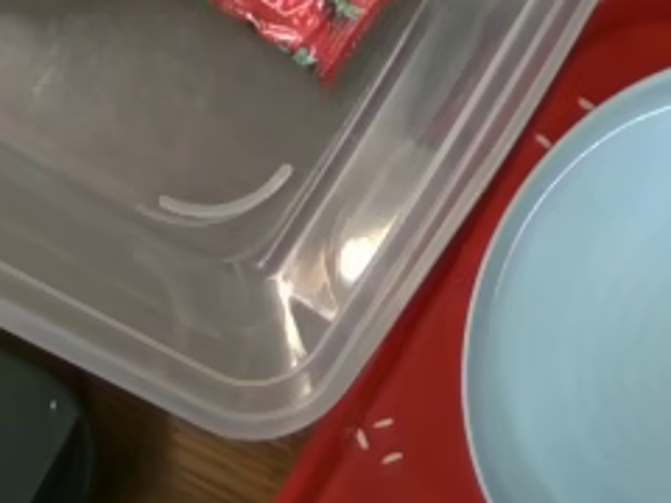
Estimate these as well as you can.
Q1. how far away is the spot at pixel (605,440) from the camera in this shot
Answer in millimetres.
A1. 288 mm

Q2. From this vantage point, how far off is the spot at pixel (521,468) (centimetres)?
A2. 28.4 cm

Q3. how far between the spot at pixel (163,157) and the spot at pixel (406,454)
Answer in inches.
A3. 4.5 in

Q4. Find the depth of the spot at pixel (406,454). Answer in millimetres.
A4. 283 mm

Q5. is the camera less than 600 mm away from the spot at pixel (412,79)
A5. yes

